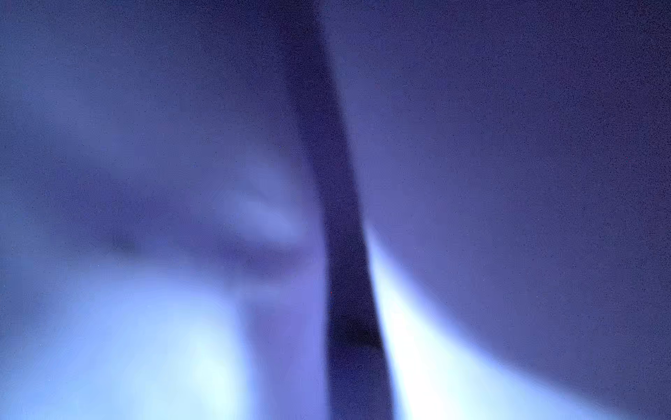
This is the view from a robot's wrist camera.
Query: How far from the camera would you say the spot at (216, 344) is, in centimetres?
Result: 5.5 centimetres
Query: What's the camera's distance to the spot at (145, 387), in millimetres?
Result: 52 millimetres
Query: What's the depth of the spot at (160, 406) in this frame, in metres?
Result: 0.052 metres
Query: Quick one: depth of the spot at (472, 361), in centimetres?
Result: 4.3 centimetres
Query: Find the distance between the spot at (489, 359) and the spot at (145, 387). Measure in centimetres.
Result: 7.1 centimetres
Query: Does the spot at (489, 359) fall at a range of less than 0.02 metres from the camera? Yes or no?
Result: no
